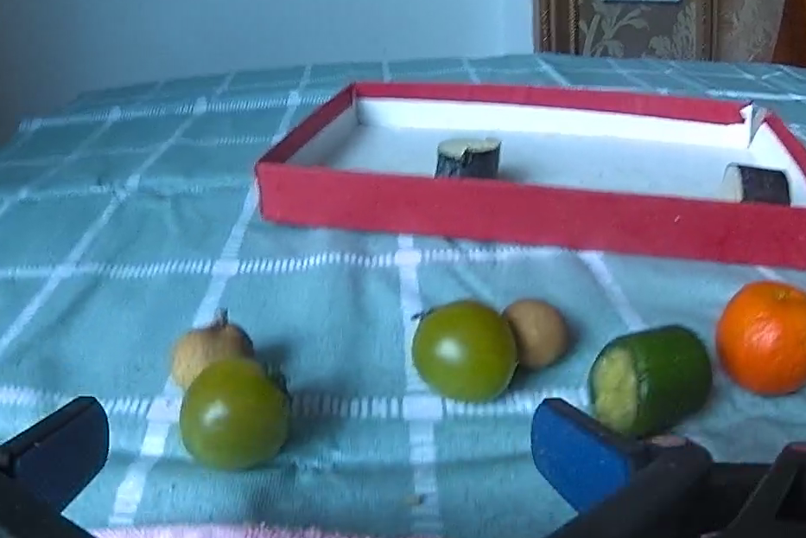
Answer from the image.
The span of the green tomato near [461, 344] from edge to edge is 3.5 cm.
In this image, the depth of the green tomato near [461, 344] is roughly 20.3 cm.
